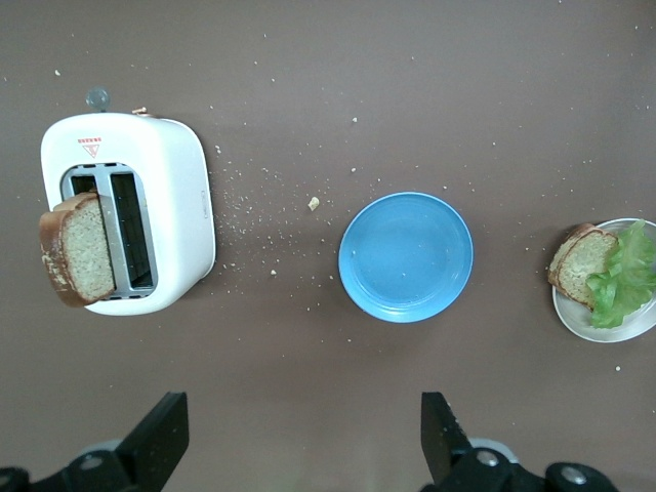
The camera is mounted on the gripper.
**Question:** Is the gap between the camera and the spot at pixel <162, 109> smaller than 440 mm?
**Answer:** no

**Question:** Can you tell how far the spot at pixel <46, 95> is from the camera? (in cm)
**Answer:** ~54.2 cm

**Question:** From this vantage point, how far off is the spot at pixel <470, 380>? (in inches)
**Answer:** ~25.8 in

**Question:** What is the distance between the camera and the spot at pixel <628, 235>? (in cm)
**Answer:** ~56.8 cm

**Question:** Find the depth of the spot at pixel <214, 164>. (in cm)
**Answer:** ~56.8 cm

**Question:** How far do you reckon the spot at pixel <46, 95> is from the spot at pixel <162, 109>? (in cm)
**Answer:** ~15.8 cm

